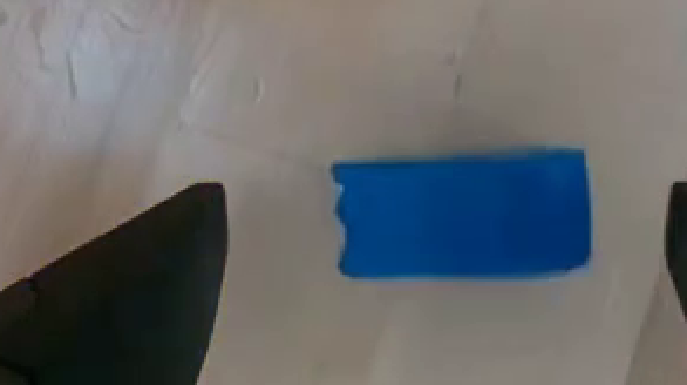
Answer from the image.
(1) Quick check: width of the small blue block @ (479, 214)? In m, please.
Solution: Something like 0.017 metres.
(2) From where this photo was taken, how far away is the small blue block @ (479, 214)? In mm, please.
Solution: Somewhere near 108 millimetres.
